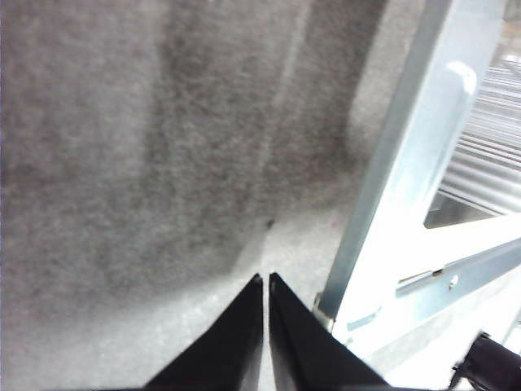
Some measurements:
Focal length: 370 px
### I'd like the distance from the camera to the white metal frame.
Around 9.7 centimetres.

